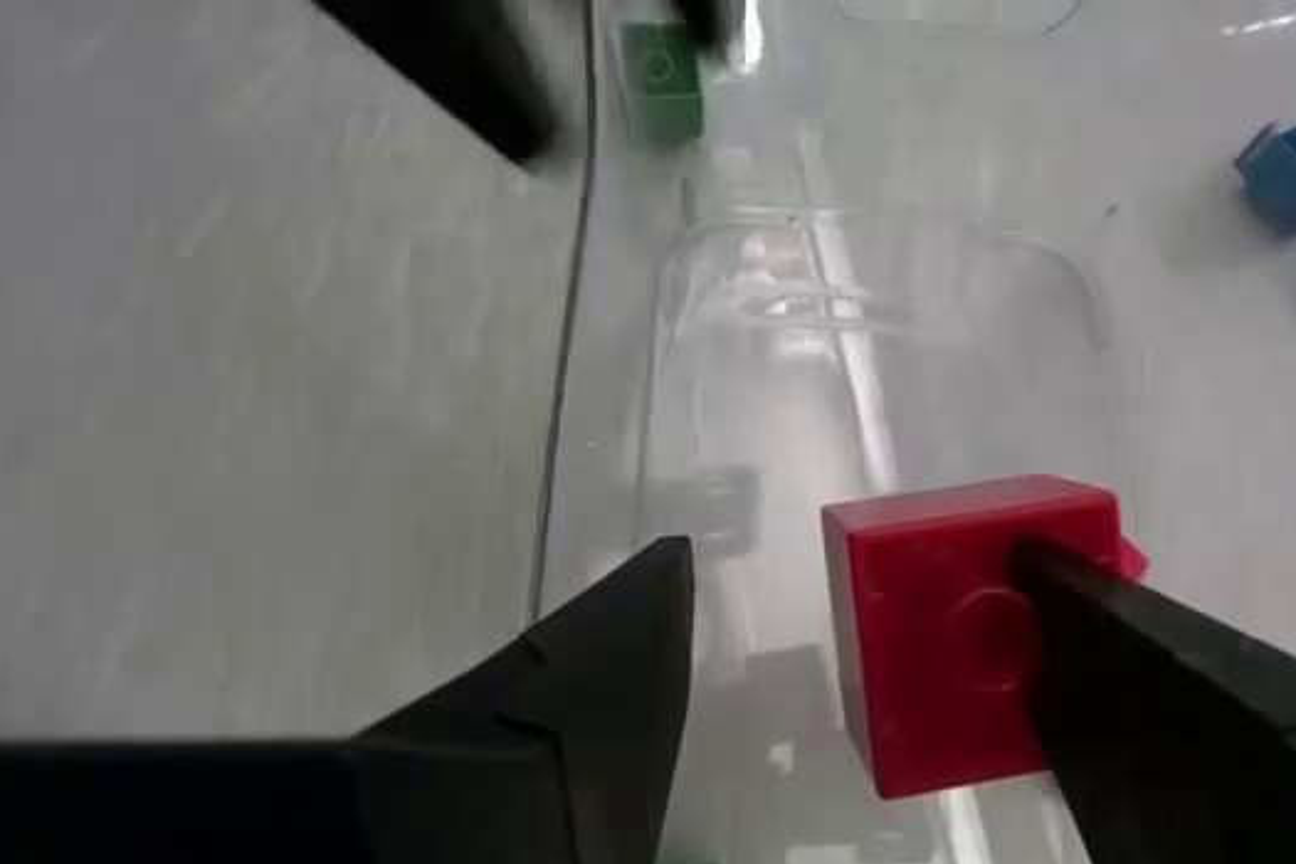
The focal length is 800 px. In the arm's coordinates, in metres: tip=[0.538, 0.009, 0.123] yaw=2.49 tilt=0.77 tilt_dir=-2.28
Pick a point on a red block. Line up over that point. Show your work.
Red block: at (976, 630)
Spot straight below the gripper: (846, 582)
Error right in the picture ≈ 0.012 m
Error up in the picture ≈ -0.010 m
Picture right, in the arm's axes = (cos(yaw), sin(yaw)) = (cos(2.49), sin(2.49)) = (-0.795, 0.606)
Picture up, in the arm's axes = (-sin(yaw), cos(yaw)) = (-0.606, -0.795)
Move = error right · picture right + error up · picture up = 0.012 · (-0.795, 0.606) + (-0.010) · (-0.606, -0.795) = (-0.003, 0.015) m
Target = tip + move = (0.538, 0.009) + (-0.003, 0.015) = (0.535, 0.024) m
Length of the move = √((-0.003)² + 0.015²) = 0.015 m
Already lined up (within 0.02 m)? 0.015 < 0.02, so yes
